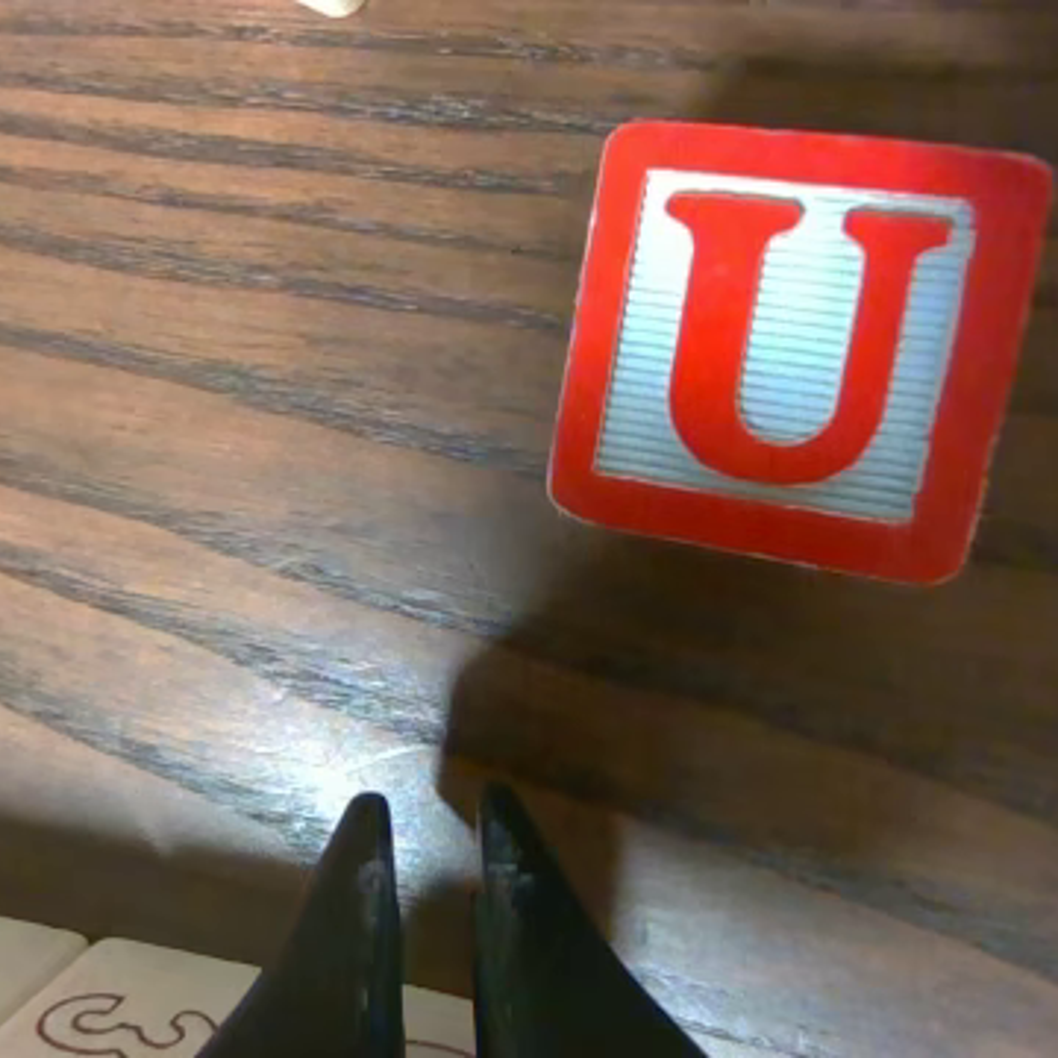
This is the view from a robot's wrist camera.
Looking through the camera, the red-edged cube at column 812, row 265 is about 6.7cm away.
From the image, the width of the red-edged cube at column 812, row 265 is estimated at 3.0cm.
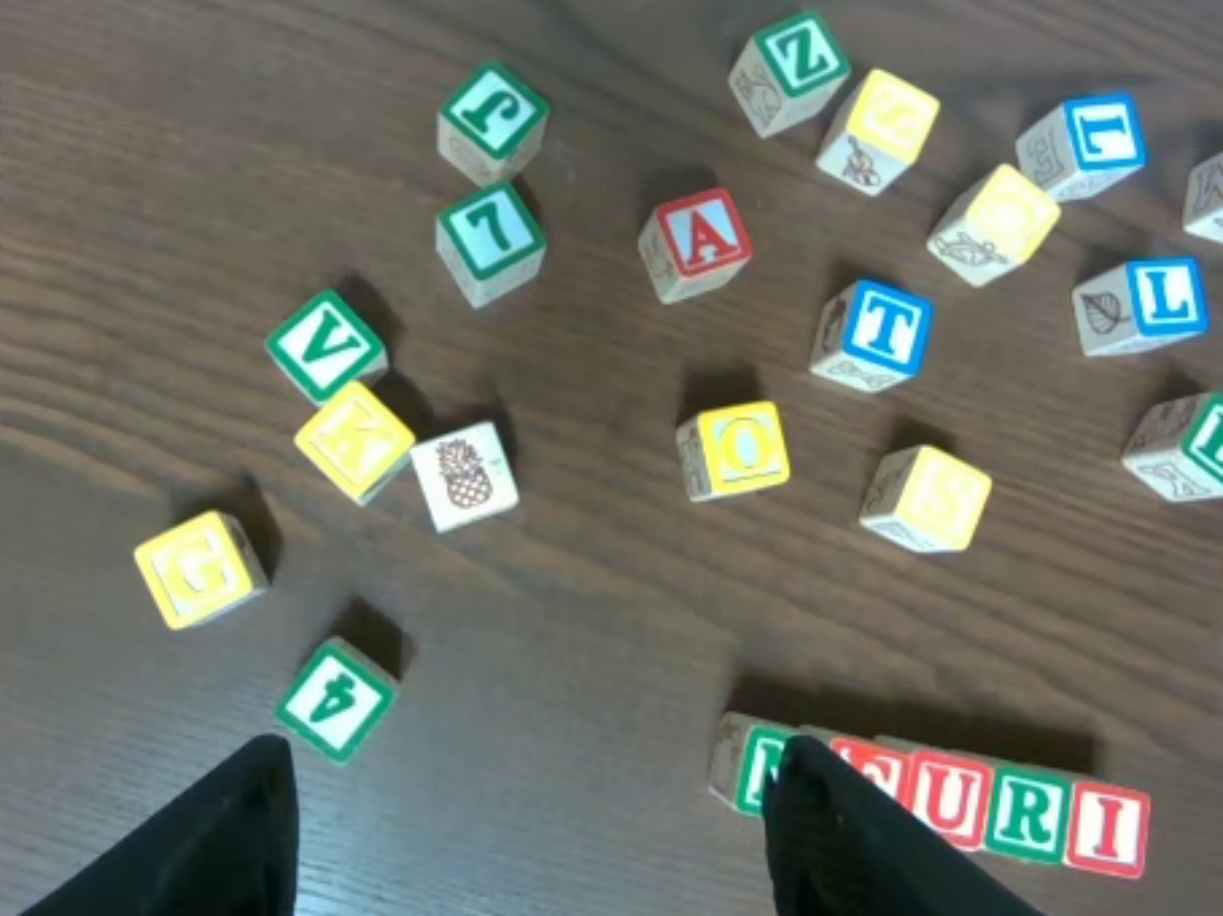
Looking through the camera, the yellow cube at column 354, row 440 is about 29.7cm away.
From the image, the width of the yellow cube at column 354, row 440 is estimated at 3.3cm.
